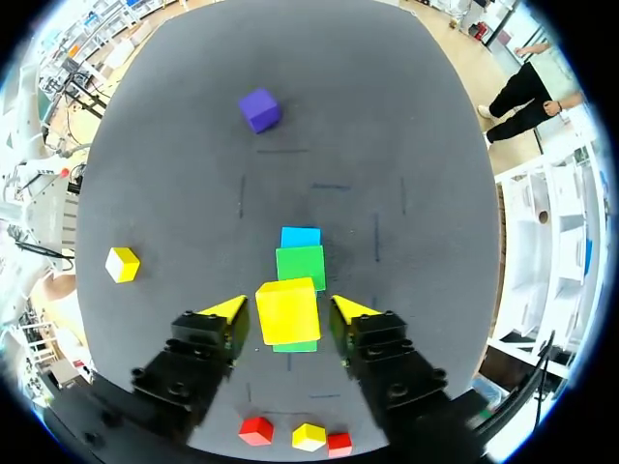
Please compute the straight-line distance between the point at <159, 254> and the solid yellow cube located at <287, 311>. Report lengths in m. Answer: 0.175 m
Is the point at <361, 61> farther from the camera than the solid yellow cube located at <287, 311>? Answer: yes
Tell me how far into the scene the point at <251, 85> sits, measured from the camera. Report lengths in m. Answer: 0.207 m
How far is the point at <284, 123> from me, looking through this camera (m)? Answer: 0.200 m
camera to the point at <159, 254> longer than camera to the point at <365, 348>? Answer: yes
